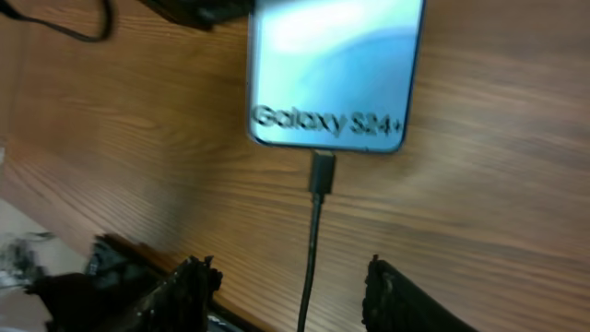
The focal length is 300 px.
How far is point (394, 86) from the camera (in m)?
0.130
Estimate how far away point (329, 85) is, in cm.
13.3
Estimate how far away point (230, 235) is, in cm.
39.5
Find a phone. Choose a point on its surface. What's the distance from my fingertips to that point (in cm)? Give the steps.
Where the fingertips would meet: pixel (291, 274), depth ≈ 9.5 cm
Phone: pixel (333, 53), depth ≈ 13.1 cm
Forward = object depth - fingertip depth = 13.1 - 9.5 = 3.6 cm
Right of the fingertips ≈ 1.8 cm
Down from the fingertips ≈ -8.3 cm
Distance = √(forward² + right² + down²) = √(3.6² + 1.8² + (-8.3)²) = 9.2 cm
